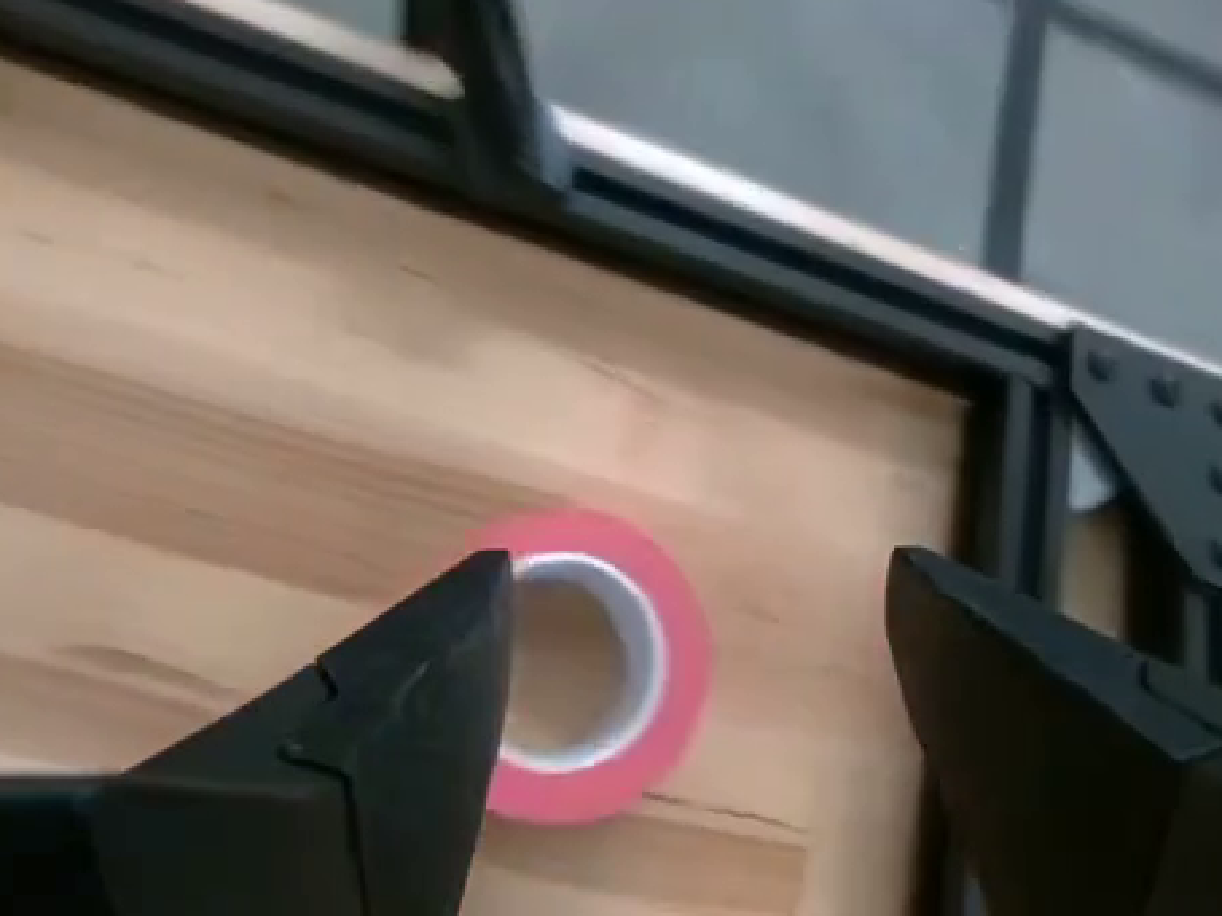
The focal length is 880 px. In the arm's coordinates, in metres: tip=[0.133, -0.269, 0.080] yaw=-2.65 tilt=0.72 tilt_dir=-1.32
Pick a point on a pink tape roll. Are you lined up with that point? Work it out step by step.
Pink tape roll: at (578, 672)
Where the gripper would land if lowered vertically: (595, 651)
Offset right in the picture ~ -0.004 m
Offset up in the picture ~ -0.005 m
Picture right, in the arm's axes = (cos(yaw), sin(yaw)) = (cos(-2.65), sin(-2.65)) = (-0.882, -0.472)
Picture up, in the arm's axes = (-sin(yaw), cos(yaw)) = (0.472, -0.882)
Move = offset right * picture right + offset up * picture up = -0.004 * (-0.882, -0.472) + (-0.005) * (0.472, -0.882) = (0.001, 0.006) m
Goal = tip + move = (0.133, -0.269) + (0.001, 0.006) = (0.134, -0.263) m
Length of the move = sqrt(0.001**2 + 0.006**2) = 0.006 m
Lined up (within 0.02 m)? 0.006 < 0.02, so yes
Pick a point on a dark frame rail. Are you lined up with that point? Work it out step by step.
Dark frame rail: at (777, 232)
Where the gripper would land if lowered vertically: (595, 651)
Offset right in the picture ~ 0.040 m
Offset up in the picture ~ 0.100 m
Picture right, in the arm's axes = (cos(yaw), sin(yaw)) = (cos(-2.65), sin(-2.65)) = (-0.882, -0.472)
Picture up, in the arm's axes = (-sin(yaw), cos(yaw)) = (0.472, -0.882)
Move = offset right * picture right + offset up * picture up = 0.040 * (-0.882, -0.472) + 0.100 * (0.472, -0.882) = (0.012, -0.107) m
Goal = tip + move = (0.133, -0.269) + (0.012, -0.107) = (0.145, -0.376) m
Length of the move = sqrt(0.012**2 + (-0.107)**2) = 0.108 m
Lined up (within 0.02 m)? 0.108 >= 0.02, so no
